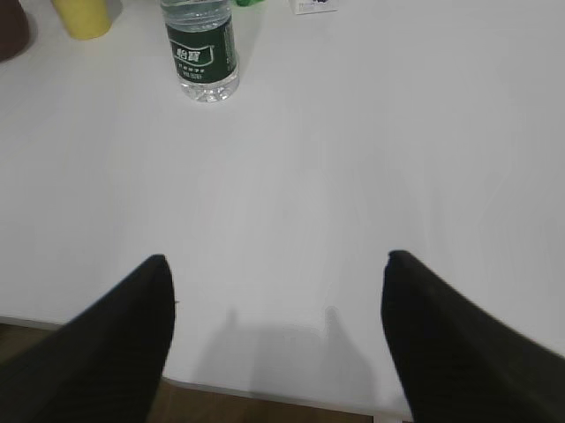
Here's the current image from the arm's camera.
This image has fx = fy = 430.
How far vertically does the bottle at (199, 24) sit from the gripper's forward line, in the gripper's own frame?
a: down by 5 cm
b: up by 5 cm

b

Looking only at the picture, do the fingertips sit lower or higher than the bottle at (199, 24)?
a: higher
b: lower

b

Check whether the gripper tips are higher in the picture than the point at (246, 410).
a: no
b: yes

b

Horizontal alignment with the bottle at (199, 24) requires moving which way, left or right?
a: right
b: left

b

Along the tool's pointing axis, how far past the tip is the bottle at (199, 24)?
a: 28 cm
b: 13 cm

a

